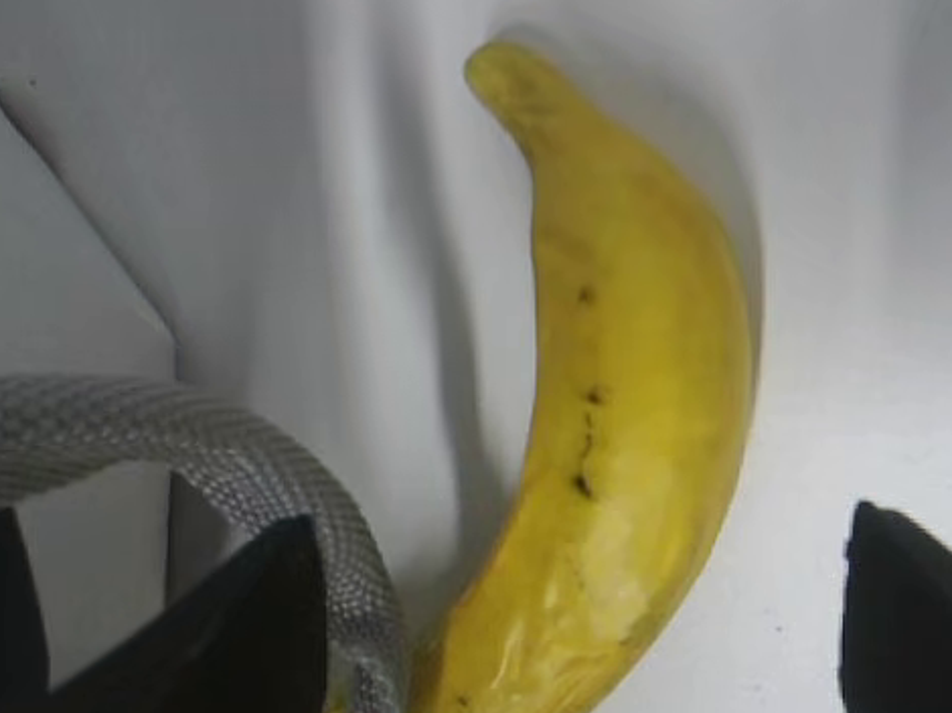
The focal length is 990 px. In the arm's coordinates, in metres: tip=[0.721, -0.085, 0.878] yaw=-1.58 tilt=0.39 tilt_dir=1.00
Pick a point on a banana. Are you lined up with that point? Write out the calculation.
Banana: pixel (641, 412)
Spot straight below the gripper: (665, 472)
Error right in the picture ≈ -0.004 m
Error up in the picture ≈ 0.009 m
Picture right, in the arm's axes = (cos(yaw), sin(yaw)) = (cos(-1.58), sin(-1.58)) = (-0.009, -1.000)
Picture up, in the arm's axes = (-sin(yaw), cos(yaw)) = (1.000, -0.009)
Move = error right × picture right + error up × picture up = -0.004 × (-0.009, -1.000) + 0.009 × (1.000, -0.009) = (0.009, 0.004) m
Target = tip + move = (0.721, -0.085) + (0.009, 0.004) = (0.730, -0.081) m
Length of the move = √(0.009² + 0.004²) = 0.010 m
Lined up (within 0.02 m)? 0.010 < 0.02, so yes
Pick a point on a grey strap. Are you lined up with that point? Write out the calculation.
Grey strap: pixel (258, 481)
Spot straight below the gripper: (665, 472)
Error right in the picture ≈ -0.053 m
Error up in the picture ≈ 0.004 m
Picture right, in the arm's axes = (cos(yaw), sin(yaw)) = (cos(-1.58), sin(-1.58)) = (-0.009, -1.000)
Picture up, in the arm's axes = (-sin(yaw), cos(yaw)) = (1.000, -0.009)
Move = error right × picture right + error up × picture up = -0.053 × (-0.009, -1.000) + 0.004 × (1.000, -0.009) = (0.004, 0.053) m
Target = tip + move = (0.721, -0.085) + (0.004, 0.053) = (0.725, -0.032) m
Length of the move = √(0.004² + 0.053²) = 0.053 m
Lined up (within 0.02 m)? 0.053 ≥ 0.02, so no
